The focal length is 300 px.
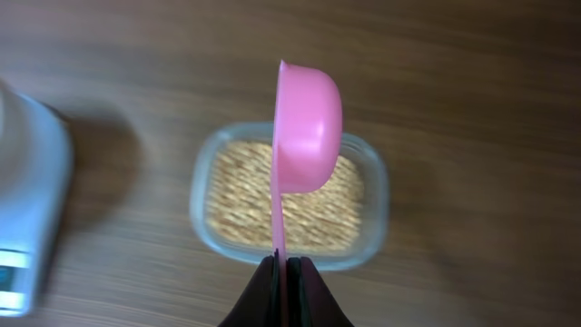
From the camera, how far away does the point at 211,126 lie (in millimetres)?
334

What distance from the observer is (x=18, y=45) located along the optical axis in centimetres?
35.1

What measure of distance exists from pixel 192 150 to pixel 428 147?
0.268 metres

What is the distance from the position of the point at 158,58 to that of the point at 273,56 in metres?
0.138

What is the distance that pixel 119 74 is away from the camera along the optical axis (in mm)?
346

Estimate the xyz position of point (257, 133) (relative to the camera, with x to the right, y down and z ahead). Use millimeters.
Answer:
(-27, -27, 263)

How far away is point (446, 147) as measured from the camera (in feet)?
1.099

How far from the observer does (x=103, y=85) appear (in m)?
0.342

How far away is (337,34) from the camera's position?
1.194ft

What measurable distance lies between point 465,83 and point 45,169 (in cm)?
47.3

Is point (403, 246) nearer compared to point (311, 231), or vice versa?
point (311, 231)

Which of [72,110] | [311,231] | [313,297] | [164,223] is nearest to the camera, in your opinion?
[313,297]

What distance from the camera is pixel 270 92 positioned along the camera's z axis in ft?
1.131

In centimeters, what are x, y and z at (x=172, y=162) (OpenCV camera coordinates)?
(-12.7, -0.1, 32.4)

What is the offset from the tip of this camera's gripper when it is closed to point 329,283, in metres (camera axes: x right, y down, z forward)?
(0.044, 0.089, 0.205)

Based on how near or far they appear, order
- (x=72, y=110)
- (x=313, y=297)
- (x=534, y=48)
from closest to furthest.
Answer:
1. (x=313, y=297)
2. (x=72, y=110)
3. (x=534, y=48)

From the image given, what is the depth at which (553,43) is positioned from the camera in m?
0.369

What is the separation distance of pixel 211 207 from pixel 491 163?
0.310 meters

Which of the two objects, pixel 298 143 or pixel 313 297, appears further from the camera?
pixel 298 143

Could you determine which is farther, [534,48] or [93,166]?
[534,48]

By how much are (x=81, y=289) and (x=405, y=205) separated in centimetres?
34.7

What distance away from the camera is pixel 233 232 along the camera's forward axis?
247 mm

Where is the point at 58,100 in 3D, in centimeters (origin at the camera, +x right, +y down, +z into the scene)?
(-26.5, -7.2, 33.7)

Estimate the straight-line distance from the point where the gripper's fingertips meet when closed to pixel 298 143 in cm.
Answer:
5.9

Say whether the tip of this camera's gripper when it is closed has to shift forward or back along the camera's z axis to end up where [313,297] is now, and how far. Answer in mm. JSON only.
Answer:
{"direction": "back", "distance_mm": 29}

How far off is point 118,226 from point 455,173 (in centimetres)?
37.1

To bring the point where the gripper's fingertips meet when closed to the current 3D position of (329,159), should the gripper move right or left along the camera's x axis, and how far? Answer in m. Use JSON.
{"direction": "right", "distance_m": 0.020}
